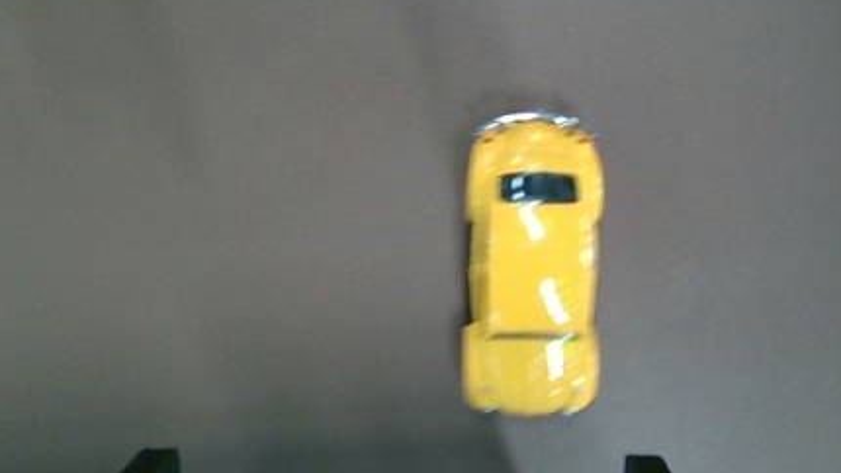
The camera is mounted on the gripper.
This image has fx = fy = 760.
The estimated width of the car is 45 millimetres.
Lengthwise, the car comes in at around 107 millimetres.
